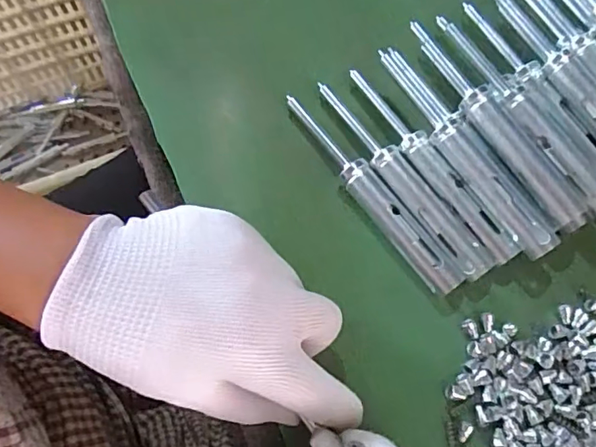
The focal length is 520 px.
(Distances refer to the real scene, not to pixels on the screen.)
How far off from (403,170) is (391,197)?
0.062 feet

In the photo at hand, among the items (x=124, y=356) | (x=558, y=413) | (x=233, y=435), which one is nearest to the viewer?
(x=124, y=356)

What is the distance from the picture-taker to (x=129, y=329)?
0.20m

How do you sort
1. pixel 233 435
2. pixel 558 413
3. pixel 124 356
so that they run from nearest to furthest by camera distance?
pixel 124 356 < pixel 558 413 < pixel 233 435

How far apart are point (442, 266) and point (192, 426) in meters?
0.30

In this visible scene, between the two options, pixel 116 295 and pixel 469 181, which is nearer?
pixel 116 295

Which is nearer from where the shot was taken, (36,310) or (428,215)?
(36,310)

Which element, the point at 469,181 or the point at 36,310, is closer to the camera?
the point at 36,310

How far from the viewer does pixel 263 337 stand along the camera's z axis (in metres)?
0.21

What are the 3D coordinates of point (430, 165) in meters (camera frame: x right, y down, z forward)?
(0.076, -0.033, 0.296)

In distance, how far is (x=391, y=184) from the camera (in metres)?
0.29

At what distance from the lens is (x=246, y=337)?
0.675 feet

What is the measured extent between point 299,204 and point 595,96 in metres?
0.18

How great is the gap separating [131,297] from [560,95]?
26.4 cm

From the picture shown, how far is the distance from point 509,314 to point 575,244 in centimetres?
5.8

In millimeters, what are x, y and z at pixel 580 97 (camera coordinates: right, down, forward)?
(162, -72, 297)

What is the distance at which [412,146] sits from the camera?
0.979 feet

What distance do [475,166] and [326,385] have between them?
0.15 metres

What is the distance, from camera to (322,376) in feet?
0.74

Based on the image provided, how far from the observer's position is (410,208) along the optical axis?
11.39 inches

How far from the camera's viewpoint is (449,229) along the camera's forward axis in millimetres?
287

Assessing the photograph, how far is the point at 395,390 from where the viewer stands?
10.55 inches

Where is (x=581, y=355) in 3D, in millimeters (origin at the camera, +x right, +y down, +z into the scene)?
(148, 69, 271)
